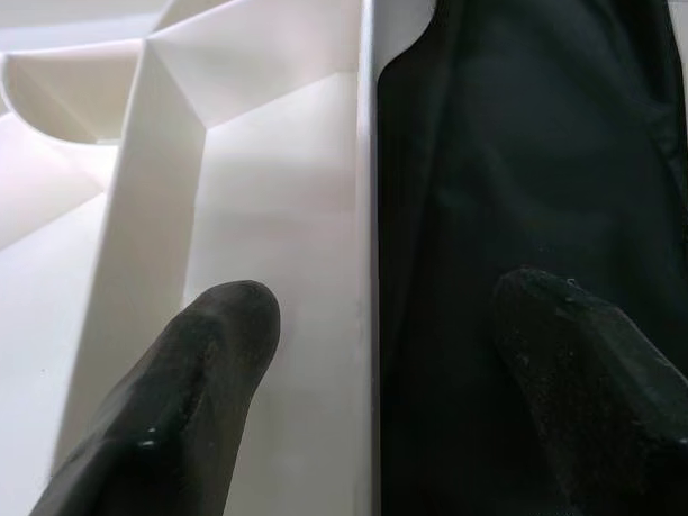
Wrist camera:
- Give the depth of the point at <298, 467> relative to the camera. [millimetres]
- 96mm
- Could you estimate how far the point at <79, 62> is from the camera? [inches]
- 5.2in
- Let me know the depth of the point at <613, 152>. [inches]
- 4.9in
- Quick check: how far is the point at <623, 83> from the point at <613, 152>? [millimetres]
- 24mm
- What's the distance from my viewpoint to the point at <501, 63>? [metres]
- 0.141m
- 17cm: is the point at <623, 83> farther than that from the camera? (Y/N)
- N
